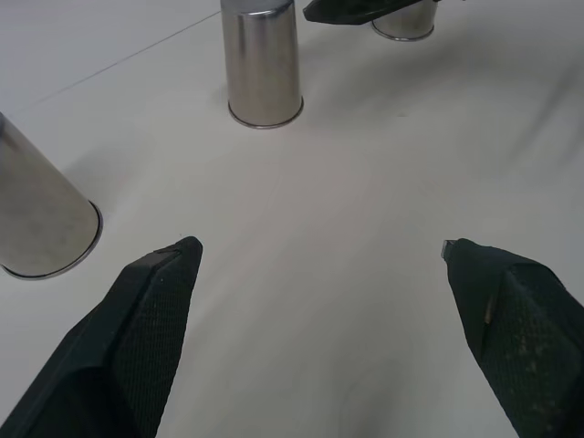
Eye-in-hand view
Estimate how far from the lens the spot at pixel (1,243) is. Answer: Roughly 0.183 m.
which of the spot at pixel (281,132) and the spot at pixel (152,413) does the camera see from farther away Answer: Probably the spot at pixel (281,132).
How far from the camera would you say the spot at pixel (187,26) is? Answer: About 0.356 m.
Need to know if the spot at pixel (322,297) is further from the camera than the spot at pixel (263,38). Answer: No
Can you tell how far the spot at pixel (303,302) is from the camera? Answer: Looks like 0.190 m.
Please compute the straight-line distance between the spot at pixel (1,243) and the spot at pixel (263,38). Answer: 0.193 m
